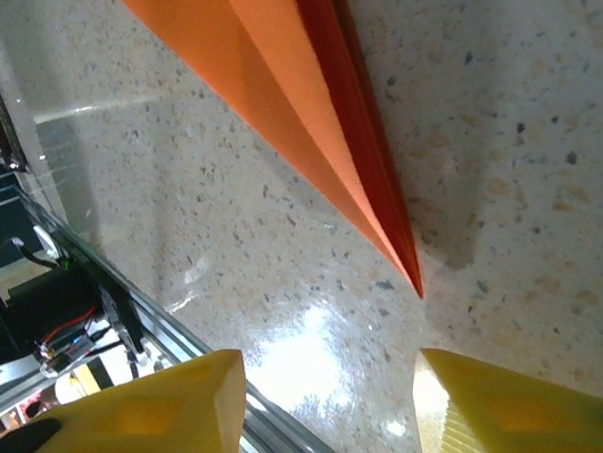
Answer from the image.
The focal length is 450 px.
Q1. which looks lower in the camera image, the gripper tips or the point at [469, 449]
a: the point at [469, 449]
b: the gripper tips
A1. a: the point at [469, 449]

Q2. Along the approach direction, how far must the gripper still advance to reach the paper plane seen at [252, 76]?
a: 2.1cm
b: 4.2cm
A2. b: 4.2cm

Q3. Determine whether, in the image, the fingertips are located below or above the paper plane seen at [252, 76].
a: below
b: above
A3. a: below

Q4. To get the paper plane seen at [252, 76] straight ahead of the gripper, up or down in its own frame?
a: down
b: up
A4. b: up

